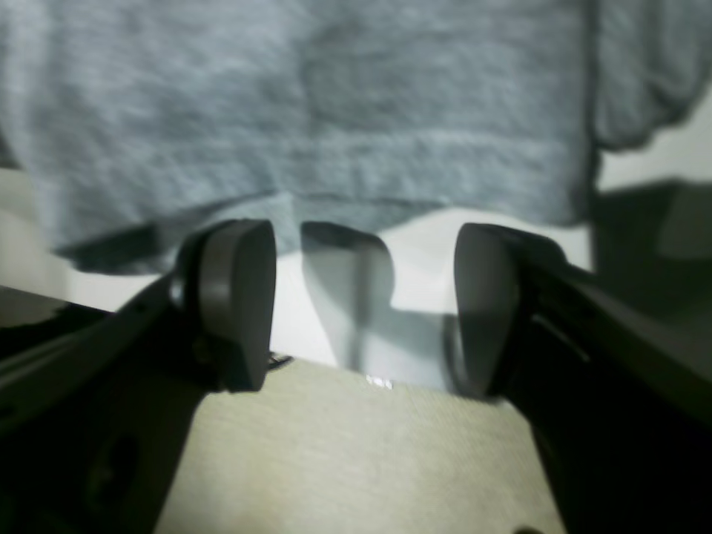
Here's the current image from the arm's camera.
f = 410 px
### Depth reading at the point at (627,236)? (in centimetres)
About 10.7cm.

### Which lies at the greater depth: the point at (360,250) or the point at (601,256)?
The point at (360,250) is further away.

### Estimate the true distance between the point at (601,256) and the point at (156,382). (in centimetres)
11.2cm or so.

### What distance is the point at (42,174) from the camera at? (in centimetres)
Roughly 12.2cm from the viewpoint.

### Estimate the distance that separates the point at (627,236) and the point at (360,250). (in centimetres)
I'd say 7.6cm.

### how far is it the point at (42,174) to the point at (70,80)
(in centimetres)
That's roughly 3.0cm.

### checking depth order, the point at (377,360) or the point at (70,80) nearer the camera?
The point at (70,80) is closest.

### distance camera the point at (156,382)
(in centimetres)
The depth is 7.1cm.

